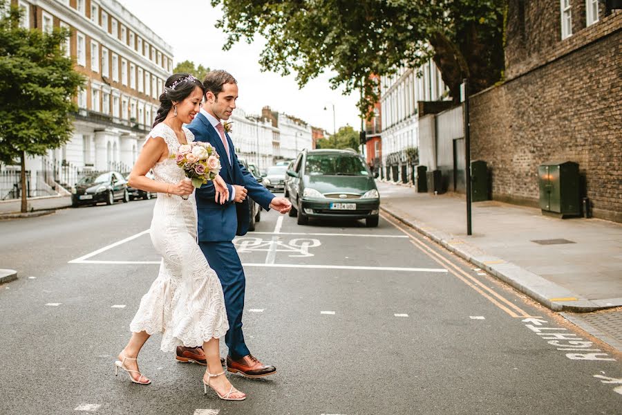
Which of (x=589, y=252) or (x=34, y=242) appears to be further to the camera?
(x=34, y=242)

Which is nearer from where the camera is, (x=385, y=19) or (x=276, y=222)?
(x=276, y=222)

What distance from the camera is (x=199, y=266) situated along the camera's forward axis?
3.69 metres

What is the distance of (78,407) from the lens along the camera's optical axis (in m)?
3.46

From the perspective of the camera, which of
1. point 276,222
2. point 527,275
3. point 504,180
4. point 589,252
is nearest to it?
point 527,275

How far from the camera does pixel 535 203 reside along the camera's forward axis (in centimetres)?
1694

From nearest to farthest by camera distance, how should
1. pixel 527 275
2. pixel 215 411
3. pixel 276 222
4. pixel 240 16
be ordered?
pixel 215 411 → pixel 527 275 → pixel 276 222 → pixel 240 16

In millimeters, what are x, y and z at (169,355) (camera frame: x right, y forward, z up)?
(-1052, 4574, -1099)

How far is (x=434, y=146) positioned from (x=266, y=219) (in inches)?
573

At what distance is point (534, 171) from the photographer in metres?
16.9

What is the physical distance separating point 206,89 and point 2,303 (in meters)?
3.82

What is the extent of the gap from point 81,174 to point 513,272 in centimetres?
3839

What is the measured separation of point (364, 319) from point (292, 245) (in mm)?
5499

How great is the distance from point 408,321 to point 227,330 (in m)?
2.27

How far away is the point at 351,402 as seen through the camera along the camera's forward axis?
11.7 feet

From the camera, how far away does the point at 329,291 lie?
698 cm

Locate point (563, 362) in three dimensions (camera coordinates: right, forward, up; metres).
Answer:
(1.80, 4.38, -1.11)

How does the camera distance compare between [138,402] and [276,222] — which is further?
[276,222]

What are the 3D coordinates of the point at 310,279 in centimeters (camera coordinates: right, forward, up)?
(0, 777, -90)

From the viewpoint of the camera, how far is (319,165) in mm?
15664

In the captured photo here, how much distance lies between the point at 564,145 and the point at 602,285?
8751 millimetres

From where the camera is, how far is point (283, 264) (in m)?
8.93

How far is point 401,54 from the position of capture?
67.0 feet
